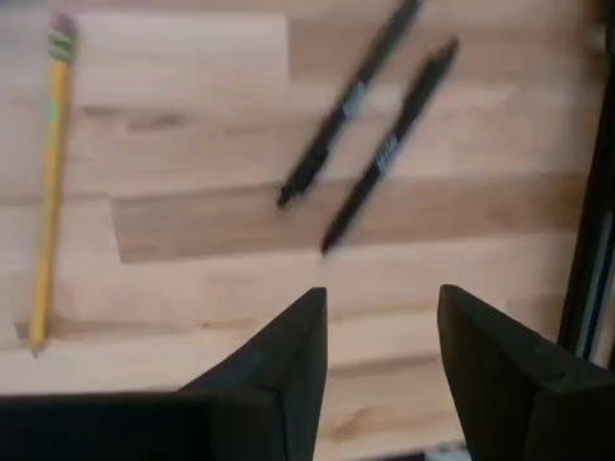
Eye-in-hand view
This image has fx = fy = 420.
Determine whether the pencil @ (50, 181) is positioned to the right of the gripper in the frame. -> no
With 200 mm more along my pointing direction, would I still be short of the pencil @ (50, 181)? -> no
